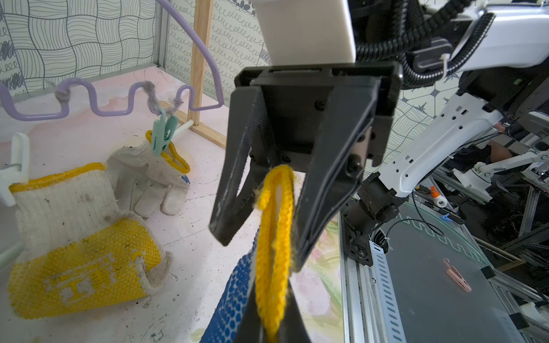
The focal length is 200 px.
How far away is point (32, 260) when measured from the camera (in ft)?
0.584

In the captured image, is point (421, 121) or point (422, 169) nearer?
point (422, 169)

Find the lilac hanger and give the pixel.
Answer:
[113,113]

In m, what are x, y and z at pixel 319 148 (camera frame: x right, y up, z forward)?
(0.020, 0.010, 0.092)

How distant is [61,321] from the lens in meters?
0.219

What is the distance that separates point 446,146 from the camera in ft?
1.159

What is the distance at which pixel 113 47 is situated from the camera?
0.541m

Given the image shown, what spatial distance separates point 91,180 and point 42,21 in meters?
0.427

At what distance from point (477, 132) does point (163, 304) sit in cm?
52.8

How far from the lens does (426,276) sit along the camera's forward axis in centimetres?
52.5

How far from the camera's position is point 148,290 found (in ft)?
0.776

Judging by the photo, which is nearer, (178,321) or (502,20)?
(502,20)

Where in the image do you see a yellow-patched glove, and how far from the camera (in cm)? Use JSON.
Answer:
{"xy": [74, 227], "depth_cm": 19.6}

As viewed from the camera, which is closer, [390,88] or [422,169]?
[390,88]

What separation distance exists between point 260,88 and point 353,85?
0.171 ft

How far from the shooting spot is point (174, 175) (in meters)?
0.321

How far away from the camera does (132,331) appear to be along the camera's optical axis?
0.239m

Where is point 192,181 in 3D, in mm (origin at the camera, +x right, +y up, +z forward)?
(-173, -19, 418)

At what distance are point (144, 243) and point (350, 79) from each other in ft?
0.893

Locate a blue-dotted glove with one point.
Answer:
[233, 301]
